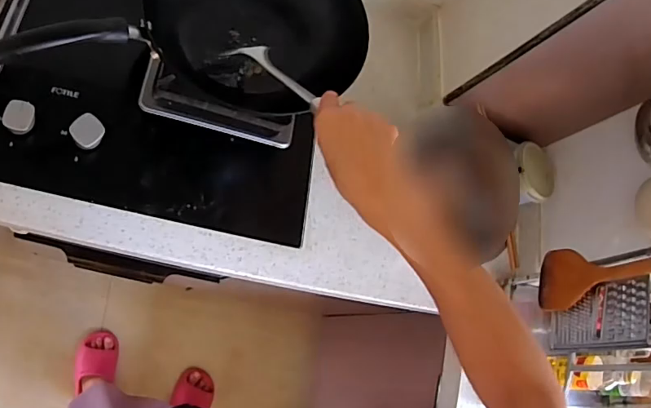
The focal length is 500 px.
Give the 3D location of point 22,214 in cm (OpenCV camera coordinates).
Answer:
(-38.8, 1.3, 56.2)

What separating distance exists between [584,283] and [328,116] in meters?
0.511

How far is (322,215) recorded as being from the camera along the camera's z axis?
75.5 cm

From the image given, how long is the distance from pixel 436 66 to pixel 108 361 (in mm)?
1105

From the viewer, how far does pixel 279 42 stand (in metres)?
0.686

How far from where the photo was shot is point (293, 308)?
1.449 m

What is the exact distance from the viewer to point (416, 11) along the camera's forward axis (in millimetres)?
908

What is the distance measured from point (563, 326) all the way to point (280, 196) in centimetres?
48.9

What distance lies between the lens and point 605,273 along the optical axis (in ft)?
2.177

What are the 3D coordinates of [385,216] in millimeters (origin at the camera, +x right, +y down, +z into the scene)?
(50, 10, 414)

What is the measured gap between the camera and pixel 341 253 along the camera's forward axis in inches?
29.89

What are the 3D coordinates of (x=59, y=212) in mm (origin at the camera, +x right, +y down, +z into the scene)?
(-341, 11, 584)

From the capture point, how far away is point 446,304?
39.7cm

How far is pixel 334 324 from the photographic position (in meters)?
1.419

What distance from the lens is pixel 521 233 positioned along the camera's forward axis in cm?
95.0
